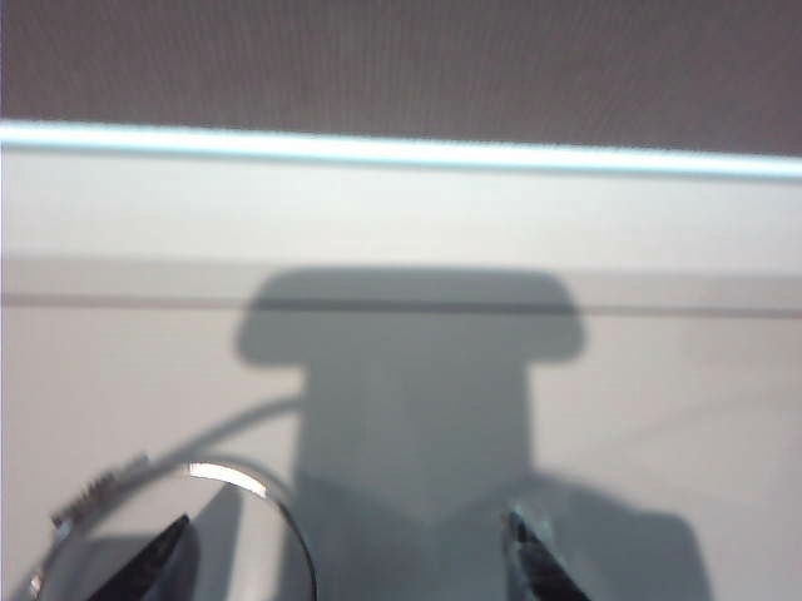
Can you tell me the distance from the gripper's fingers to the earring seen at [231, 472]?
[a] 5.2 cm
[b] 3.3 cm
[a] 5.2 cm
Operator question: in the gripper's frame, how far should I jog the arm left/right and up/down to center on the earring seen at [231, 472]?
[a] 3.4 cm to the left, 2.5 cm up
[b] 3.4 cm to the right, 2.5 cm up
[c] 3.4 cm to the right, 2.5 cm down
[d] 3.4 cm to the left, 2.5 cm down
[d] 3.4 cm to the left, 2.5 cm down
